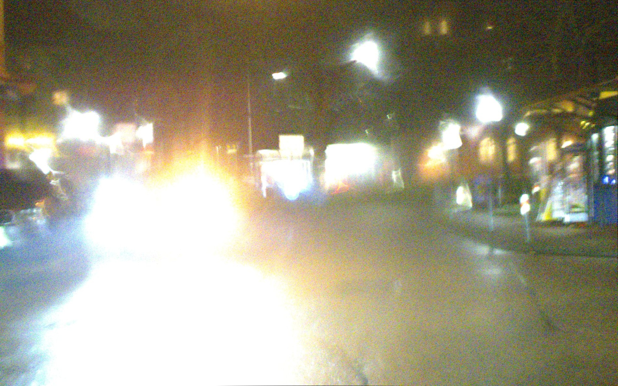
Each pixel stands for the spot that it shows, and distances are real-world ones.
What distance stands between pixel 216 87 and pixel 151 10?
15.4 ft

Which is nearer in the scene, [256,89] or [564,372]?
[564,372]

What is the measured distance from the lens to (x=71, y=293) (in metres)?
14.4

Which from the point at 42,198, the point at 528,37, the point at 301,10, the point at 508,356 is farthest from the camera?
the point at 301,10

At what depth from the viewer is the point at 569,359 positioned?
859cm

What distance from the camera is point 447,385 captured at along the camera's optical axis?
303 inches

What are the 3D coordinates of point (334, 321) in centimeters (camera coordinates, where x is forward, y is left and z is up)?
(1066, -27, -127)

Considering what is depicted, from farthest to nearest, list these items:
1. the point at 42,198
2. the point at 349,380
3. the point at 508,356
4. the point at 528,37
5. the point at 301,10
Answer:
the point at 301,10
the point at 528,37
the point at 42,198
the point at 508,356
the point at 349,380

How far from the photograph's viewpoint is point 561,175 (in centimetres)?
2439

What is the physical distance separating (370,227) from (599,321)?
1435 inches

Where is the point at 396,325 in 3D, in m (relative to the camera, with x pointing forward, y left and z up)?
(10.24, -0.83, -1.26)

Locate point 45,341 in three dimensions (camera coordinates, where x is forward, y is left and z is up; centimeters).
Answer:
(990, 235, -136)

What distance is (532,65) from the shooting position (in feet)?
105

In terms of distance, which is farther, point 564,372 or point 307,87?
point 307,87

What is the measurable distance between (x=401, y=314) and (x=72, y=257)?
10735mm

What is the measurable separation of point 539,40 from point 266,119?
16.9 meters

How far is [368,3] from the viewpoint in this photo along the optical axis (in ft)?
157

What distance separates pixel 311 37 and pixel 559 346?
124ft

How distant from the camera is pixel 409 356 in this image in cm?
874

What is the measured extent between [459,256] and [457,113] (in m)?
20.3

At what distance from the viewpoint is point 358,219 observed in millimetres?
46666

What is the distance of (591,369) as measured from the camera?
8.27m

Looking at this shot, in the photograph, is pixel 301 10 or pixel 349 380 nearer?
pixel 349 380
